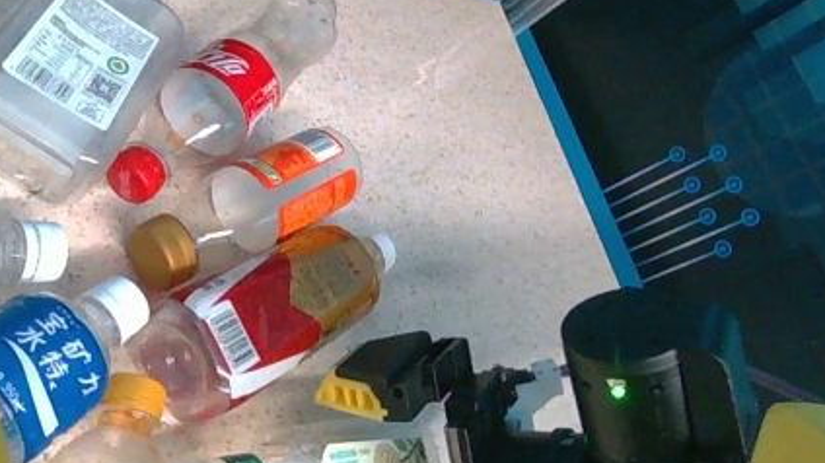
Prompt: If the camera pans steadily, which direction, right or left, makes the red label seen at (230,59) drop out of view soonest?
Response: right

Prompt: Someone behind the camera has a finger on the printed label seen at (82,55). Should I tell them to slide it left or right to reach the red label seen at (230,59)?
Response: right

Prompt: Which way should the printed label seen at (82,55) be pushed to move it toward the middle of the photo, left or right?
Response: right

